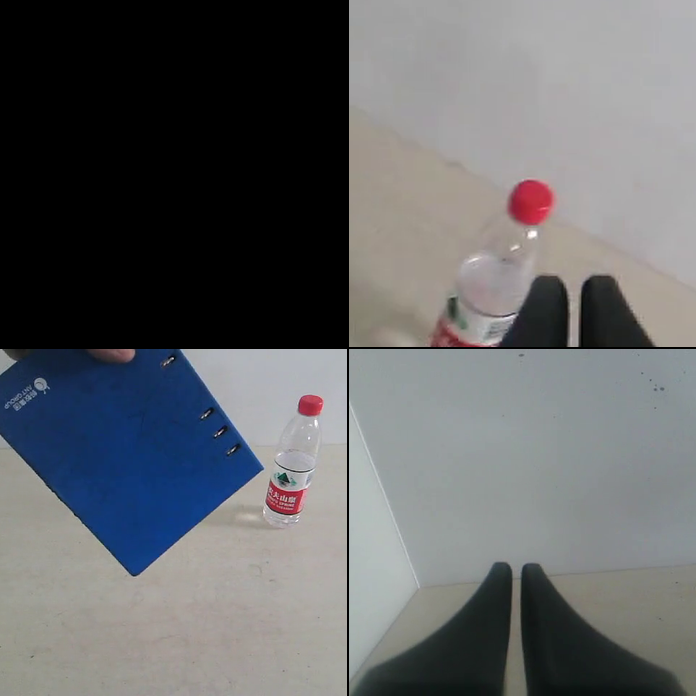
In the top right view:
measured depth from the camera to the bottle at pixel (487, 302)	541 millimeters
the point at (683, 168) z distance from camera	715 millimeters
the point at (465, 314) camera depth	550 millimeters
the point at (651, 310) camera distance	763 millimeters
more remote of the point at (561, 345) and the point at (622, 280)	the point at (622, 280)
